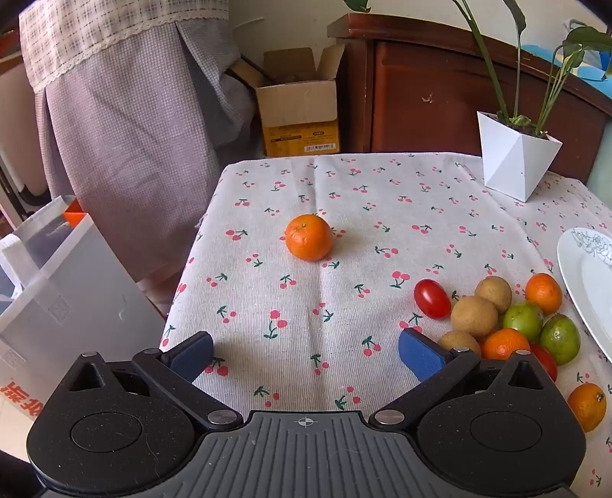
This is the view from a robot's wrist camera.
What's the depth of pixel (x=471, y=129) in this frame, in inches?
11.6in.
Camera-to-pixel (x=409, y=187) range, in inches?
10.7in.
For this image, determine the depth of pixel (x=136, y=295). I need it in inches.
12.2in.
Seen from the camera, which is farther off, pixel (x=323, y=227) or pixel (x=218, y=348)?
Pixel (x=323, y=227).
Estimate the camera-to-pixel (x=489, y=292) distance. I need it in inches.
5.8in.
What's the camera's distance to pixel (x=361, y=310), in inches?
6.6in.
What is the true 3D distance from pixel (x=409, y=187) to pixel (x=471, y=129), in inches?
5.7in.
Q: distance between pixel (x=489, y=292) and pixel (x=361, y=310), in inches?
3.2in.
